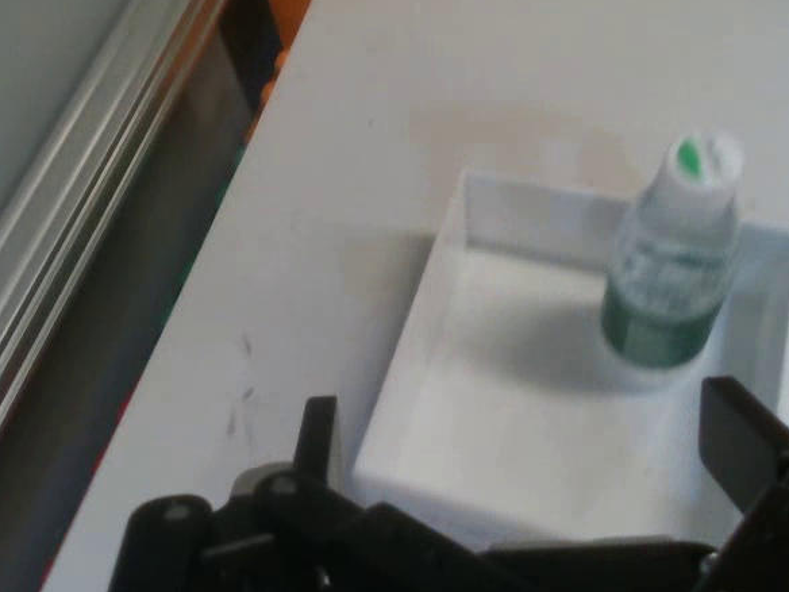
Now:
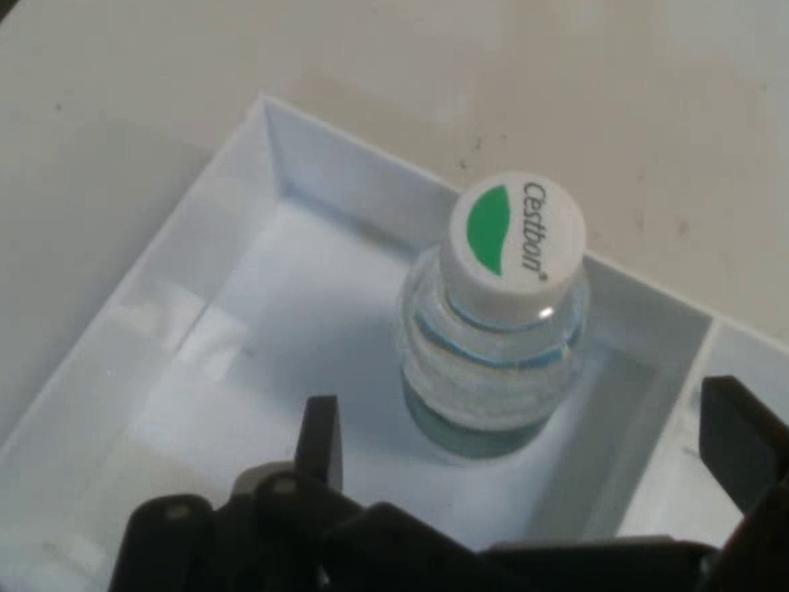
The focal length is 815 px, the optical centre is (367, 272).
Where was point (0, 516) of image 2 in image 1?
[379, 459]
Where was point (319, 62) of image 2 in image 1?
[462, 159]
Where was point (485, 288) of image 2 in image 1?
[695, 194]
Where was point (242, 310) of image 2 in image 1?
[465, 327]
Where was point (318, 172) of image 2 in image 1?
[496, 221]
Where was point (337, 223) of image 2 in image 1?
[511, 257]
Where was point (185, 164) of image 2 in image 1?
[391, 243]
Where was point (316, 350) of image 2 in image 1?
[527, 342]
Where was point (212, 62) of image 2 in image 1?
[388, 176]
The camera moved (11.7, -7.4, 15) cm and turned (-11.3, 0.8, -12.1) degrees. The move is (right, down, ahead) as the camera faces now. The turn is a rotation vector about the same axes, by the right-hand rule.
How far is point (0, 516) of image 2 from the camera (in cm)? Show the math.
In image 1: (379, 459)
Lens distortion: small
Corrected for the turn = (379, 459) rotated by (11.3, -0.8, 12.1) degrees = (346, 293)
Disparity in x = 346 - 0 = 346 px
Pixels from centre = 346 - 367 = -21 px
Depth = (focal length · move right - pixels from centre · move ahead) / disparity = (815 · 11.7 - (-21) · 15) / 346 = (9535.5 - (-315)) / 346 = 9850.5 / 346 = 28.5 cm
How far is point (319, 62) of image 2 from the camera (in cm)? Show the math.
In image 1: (462, 159)
Lens distortion: small
Corrected for the turn = (462, 159) rotated by (11.3, -0.8, 12.1) degrees = (495, 13)
Disparity in x = 495 - 319 = 176 px
Pixels from centre = 495 - 367 = 128 px
Depth = (focal length · move right - pixels from centre · move ahead) / disparity = (815 · 11.7 - 128 · 15) / 176 = (9535.5 - 1920) / 176 = 7615.5 / 176 = 43.3 cm
